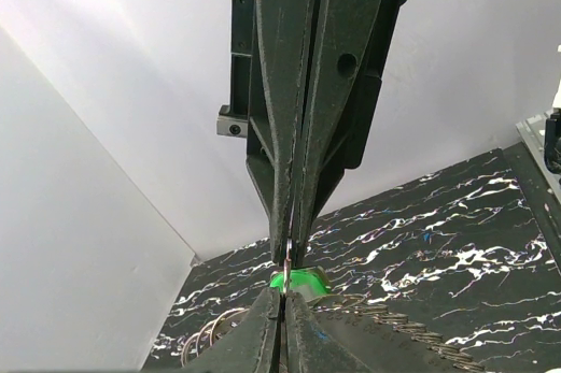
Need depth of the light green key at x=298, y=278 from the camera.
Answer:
Maybe 6.1 inches.
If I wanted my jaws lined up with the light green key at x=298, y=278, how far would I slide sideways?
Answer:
Probably 0.2 inches right.
